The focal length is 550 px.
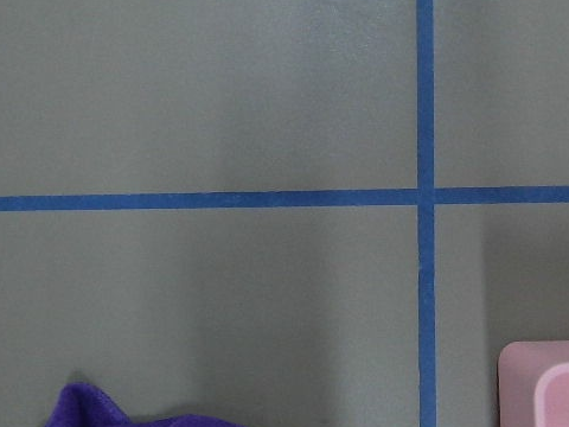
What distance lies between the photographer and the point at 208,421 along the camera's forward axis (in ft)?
1.111

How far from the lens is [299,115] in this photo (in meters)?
0.347

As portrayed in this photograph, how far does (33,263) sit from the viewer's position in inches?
14.43

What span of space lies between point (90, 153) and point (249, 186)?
4.28 inches

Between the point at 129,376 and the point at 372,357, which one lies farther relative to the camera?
the point at 129,376

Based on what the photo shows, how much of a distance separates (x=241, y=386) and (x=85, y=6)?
269 millimetres

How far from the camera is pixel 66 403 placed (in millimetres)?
339

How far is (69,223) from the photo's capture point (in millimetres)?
364

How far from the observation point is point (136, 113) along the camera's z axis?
1.186 ft

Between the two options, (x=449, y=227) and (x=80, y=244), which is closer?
(x=449, y=227)

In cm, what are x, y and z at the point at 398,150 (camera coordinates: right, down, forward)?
(7.0, -3.9, 33.7)

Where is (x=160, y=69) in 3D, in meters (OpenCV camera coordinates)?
(-0.080, -0.093, 0.361)

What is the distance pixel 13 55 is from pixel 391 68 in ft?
0.826

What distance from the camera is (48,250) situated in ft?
1.199

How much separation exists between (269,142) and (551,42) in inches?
7.07

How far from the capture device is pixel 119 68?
0.365 m

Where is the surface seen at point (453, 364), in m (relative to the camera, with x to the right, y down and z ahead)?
(0.102, 0.091, 0.326)

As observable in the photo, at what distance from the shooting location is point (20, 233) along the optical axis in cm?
36.9

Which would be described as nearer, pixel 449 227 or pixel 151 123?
pixel 449 227

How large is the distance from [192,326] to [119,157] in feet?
0.395

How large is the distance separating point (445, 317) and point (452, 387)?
42mm
